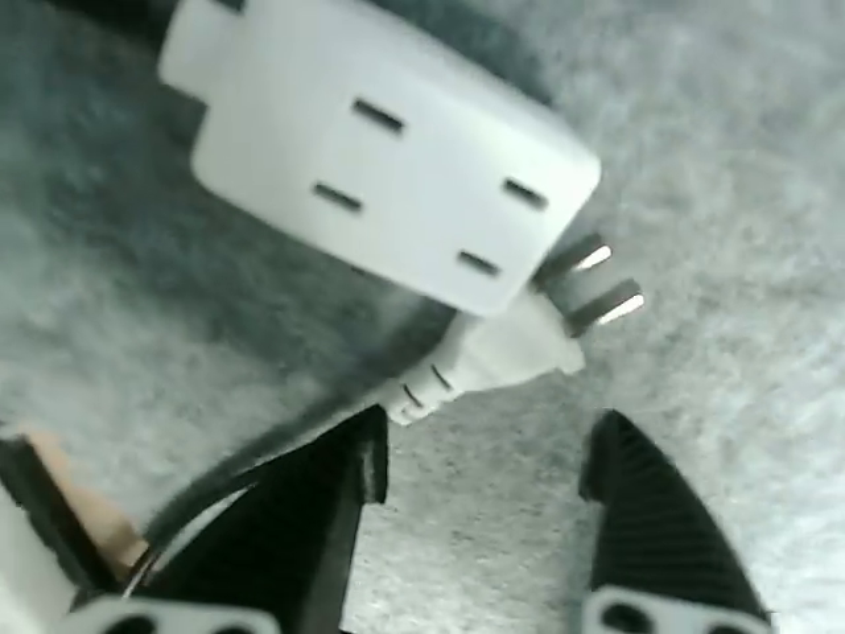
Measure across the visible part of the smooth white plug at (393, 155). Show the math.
Physical size: about 5.7 cm
Opposite edges: (170, 28), (551, 245)
Size in pixels = sqrt((551 - 170)^2 + (245 - 28)^2) = 438 px
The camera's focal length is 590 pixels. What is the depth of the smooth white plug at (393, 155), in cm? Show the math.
Depth = focal length * physical size / size in pixels = 590 * 5.7 / 438 = 7.7 cm
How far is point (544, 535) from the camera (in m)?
0.156
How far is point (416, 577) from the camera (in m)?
0.162
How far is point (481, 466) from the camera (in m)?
0.140
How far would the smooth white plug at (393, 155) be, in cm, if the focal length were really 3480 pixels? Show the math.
Depth = focal length * physical size / size in pixels = 3480 * 5.7 / 438 = 45.3 cm
